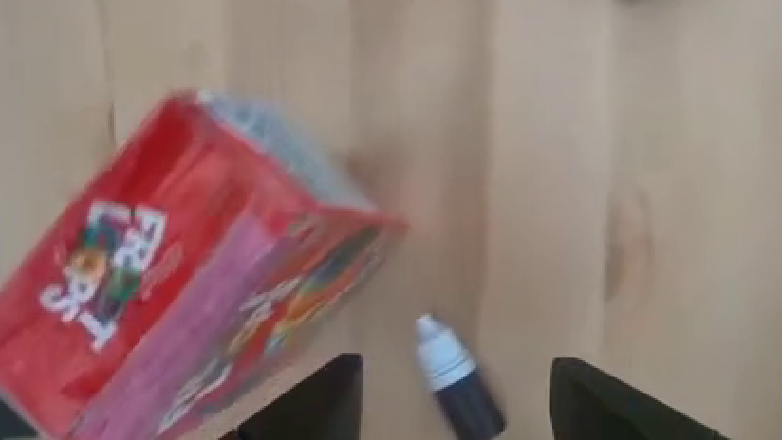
**Question:** To keep a napkin apart from the red box at (171, 289), which side of the photo, left or right, should it be placed on?
**Answer:** right

**Question:** Would taping a card over the left half of the image leave the red box at (171, 289) mostly uncovered?
**Answer:** no

